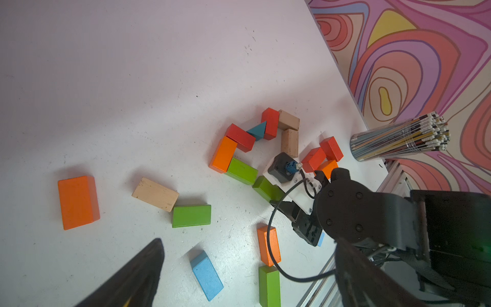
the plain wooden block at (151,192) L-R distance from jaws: 144 millimeters left.
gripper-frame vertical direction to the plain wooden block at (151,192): Down.
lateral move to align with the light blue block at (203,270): 68 millimeters left.
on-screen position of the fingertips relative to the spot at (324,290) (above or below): Above.
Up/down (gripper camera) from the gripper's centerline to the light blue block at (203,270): Down.
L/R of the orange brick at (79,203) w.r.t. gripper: Left.
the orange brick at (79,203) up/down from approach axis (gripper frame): 70 millimeters down.
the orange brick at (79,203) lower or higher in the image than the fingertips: Higher.
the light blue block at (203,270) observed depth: 271 millimeters.
